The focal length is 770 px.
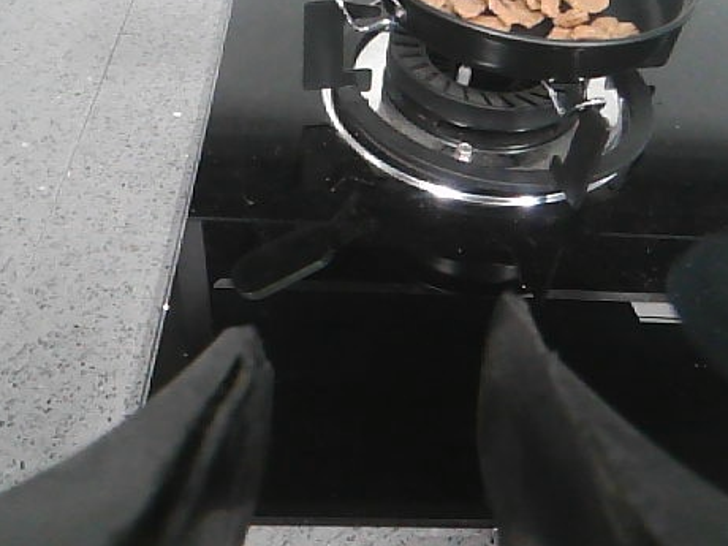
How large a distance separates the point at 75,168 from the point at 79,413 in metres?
0.14

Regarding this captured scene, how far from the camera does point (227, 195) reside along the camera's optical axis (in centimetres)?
36.9

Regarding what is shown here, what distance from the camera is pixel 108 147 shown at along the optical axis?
1.272 feet

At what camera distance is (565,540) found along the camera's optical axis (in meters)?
0.09

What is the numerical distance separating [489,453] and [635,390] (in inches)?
8.48

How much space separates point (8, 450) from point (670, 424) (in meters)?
0.24

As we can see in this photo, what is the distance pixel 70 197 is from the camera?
14.35 inches

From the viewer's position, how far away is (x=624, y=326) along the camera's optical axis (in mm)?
335

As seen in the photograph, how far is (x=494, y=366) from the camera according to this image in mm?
122

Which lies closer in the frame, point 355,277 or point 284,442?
point 284,442

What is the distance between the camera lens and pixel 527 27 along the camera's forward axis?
363mm

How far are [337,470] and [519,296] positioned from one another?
0.11 meters

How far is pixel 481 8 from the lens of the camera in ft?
1.18

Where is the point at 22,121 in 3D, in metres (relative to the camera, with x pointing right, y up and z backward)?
(-0.172, 0.077, -0.396)

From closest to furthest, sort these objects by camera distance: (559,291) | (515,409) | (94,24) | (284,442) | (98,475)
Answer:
1. (98,475)
2. (515,409)
3. (284,442)
4. (559,291)
5. (94,24)

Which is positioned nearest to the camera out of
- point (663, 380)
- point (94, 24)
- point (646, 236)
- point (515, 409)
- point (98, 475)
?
point (98, 475)

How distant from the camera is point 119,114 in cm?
40.5

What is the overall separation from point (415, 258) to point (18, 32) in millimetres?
274

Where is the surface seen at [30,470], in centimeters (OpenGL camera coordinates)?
(-11.4, -6.7, -28.0)

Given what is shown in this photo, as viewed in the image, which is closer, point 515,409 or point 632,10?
point 515,409

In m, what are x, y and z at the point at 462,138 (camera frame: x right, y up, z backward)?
(0.050, 0.068, -0.385)

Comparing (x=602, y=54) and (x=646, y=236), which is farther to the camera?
(x=646, y=236)

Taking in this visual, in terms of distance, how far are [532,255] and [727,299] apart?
89 mm
